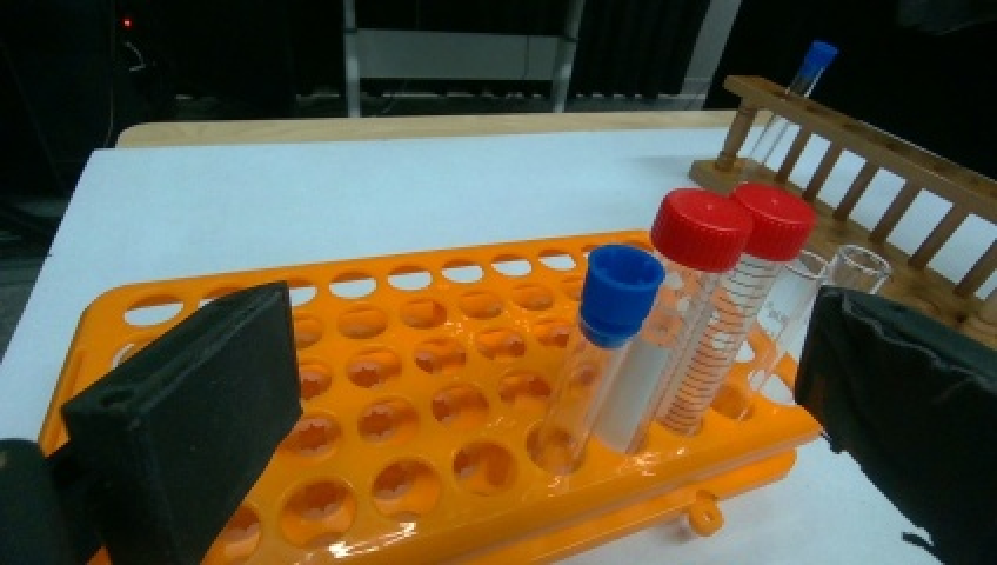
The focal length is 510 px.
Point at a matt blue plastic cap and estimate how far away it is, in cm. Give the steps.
Position in the image: (624, 276)
Endpoints: (594, 343), (634, 247)
Apparent size = √((634 − 594)² + (343 − 247)²) = 104 px
Actual size ≈ 2.3 cm
Depth = focal length × actual size / apparent size = 510 × 2.3 / 104 = 11.3 cm
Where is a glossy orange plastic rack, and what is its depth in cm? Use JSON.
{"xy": [403, 481], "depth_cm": 14.3}
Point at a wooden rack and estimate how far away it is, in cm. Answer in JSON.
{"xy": [944, 297], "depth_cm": 31.1}
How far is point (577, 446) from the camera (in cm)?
14.0
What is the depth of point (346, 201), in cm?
33.9
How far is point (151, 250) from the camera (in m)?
0.273
